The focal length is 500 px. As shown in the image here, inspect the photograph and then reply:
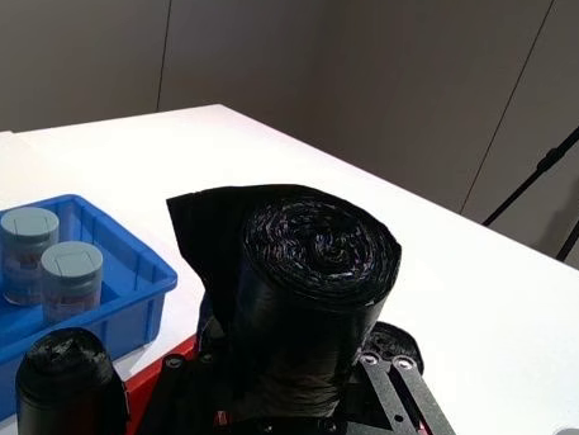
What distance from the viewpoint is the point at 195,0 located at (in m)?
1.69

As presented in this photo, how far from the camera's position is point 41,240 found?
419mm

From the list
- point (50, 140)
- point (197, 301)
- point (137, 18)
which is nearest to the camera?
point (197, 301)

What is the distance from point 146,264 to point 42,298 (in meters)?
0.09

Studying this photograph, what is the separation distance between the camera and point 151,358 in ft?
1.43

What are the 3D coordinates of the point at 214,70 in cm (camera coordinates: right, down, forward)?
(-29.1, -57.2, 189.3)

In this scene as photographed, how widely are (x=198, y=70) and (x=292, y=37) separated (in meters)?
0.47

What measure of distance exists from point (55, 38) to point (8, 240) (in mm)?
1221

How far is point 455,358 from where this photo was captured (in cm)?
56.6

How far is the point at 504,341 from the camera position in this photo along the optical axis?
2.005 feet

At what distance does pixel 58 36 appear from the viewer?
1.41m

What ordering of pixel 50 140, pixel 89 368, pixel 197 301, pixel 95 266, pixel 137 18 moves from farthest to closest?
pixel 137 18
pixel 50 140
pixel 197 301
pixel 95 266
pixel 89 368

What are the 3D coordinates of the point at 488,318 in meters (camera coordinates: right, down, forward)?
(0.245, 0.125, 0.639)

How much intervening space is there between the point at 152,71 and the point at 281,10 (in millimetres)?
623

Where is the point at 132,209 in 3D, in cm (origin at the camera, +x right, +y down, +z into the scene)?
(-21.2, -1.0, 65.7)

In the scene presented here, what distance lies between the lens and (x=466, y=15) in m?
1.85

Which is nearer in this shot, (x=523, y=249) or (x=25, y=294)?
(x=25, y=294)

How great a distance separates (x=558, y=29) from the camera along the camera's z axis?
1679 millimetres

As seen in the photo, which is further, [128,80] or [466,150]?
[466,150]

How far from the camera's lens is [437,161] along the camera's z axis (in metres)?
2.14

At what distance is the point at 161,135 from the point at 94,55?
2.788ft

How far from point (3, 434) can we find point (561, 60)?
188.8 centimetres

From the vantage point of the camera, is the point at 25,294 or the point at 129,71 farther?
the point at 129,71
